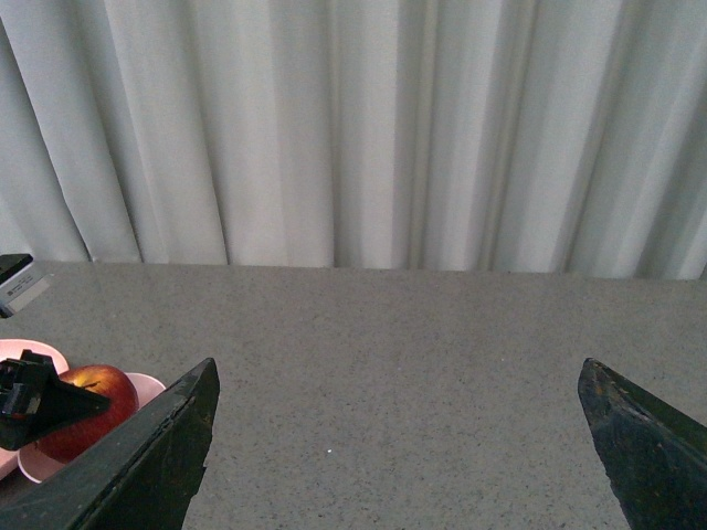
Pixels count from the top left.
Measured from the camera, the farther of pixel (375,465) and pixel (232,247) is pixel (232,247).
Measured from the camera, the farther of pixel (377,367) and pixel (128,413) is pixel (377,367).
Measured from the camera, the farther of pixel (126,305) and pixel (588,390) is pixel (126,305).
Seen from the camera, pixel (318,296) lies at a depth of 644 mm.
